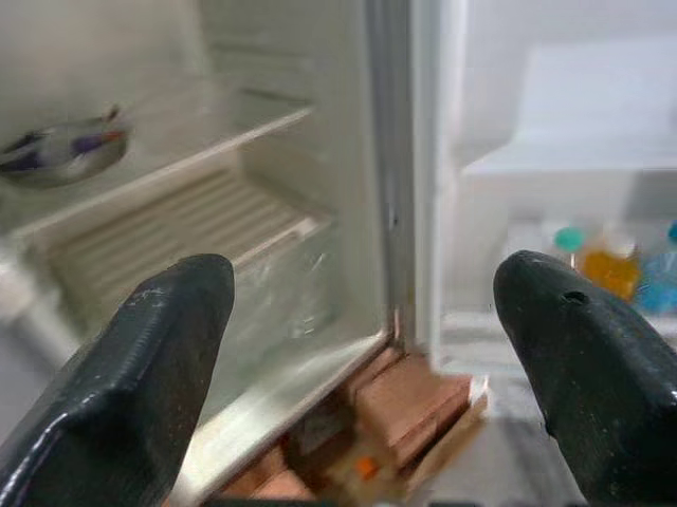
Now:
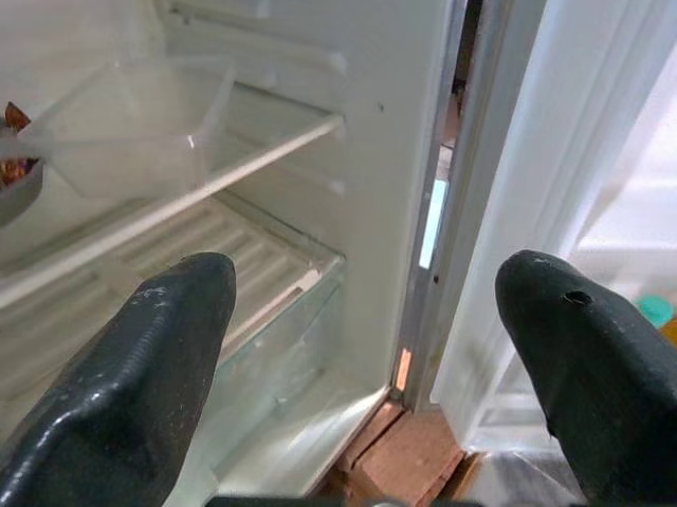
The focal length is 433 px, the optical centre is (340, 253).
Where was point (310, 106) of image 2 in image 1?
[296, 98]
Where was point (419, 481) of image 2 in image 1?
[407, 404]
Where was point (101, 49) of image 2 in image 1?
[165, 72]
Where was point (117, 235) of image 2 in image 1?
[159, 174]
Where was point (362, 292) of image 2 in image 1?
[352, 242]
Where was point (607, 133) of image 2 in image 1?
[442, 88]
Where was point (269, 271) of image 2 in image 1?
[276, 222]
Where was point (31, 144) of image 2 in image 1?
[114, 123]
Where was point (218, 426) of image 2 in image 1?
[240, 337]
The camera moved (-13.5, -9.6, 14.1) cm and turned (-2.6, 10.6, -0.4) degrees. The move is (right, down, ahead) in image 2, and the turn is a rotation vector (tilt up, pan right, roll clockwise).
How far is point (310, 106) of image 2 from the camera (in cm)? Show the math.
In image 1: (296, 98)
Lens distortion: small
Without the rotation = (296, 98) rotated by (2.6, -10.6, 0.4) degrees = (212, 69)
Shift in x = 212 - 310 = -98 px
Pixels from centre = 212 - 340 = -128 px
Depth = (focal length · move right - pixels from centre · move ahead) / shift = (433 · (-13.5) - (-128) · 14.1) / (-98) = (-5845.5 - (-1804.8)) / (-98) = -4040.7 / (-98) = 41.2 cm
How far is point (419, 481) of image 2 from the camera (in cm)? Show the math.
In image 1: (407, 404)
Lens distortion: small
Without the rotation = (407, 404) rotated by (2.6, -10.6, 0.4) degrees = (325, 381)
Shift in y = 381 - 481 = -100 px
Pixels from centre = 381 - 253 = 128 px
Depth = (focal length · move down - pixels from centre · move ahead) / shift = (433 · (-9.6) - 128 · 14.1) / (-100) = (-4156.8 - 1804.8) / (-100) = -5961.6 / (-100) = 59.6 cm
